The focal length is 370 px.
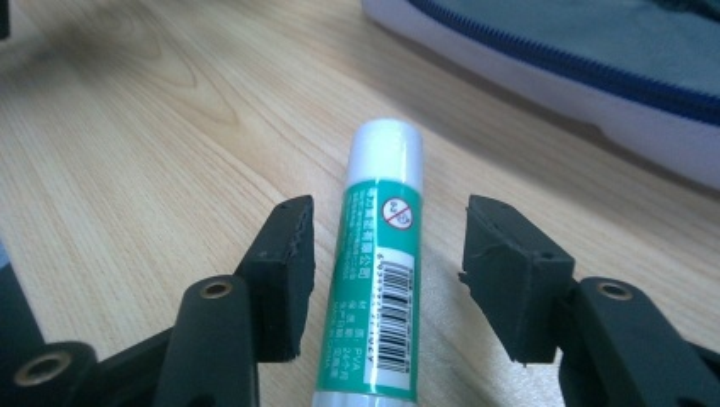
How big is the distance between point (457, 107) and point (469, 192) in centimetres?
4.4

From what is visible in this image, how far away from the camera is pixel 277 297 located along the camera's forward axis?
69 mm

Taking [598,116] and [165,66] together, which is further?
[165,66]

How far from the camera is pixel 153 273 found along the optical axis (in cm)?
12.7

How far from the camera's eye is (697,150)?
0.105 metres

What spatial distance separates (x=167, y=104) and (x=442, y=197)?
0.454 feet

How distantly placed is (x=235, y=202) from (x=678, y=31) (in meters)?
0.202

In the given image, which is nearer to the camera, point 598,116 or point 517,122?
point 598,116

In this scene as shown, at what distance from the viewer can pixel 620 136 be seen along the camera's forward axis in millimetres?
124

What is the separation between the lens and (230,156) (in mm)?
154

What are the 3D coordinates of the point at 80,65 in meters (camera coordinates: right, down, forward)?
(-0.156, -0.077, 0.205)

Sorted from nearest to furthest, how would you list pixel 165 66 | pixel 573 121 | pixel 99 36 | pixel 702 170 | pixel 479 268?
pixel 479 268
pixel 702 170
pixel 573 121
pixel 165 66
pixel 99 36

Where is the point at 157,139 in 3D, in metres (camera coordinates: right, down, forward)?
(-0.091, -0.028, 0.165)

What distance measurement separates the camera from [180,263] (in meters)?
0.128

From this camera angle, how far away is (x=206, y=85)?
182 mm

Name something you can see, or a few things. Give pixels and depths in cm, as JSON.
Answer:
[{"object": "green-and-white glue stick", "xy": [381, 262], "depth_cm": 9.6}]

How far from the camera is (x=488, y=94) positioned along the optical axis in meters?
0.159

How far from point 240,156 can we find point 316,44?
0.079 m
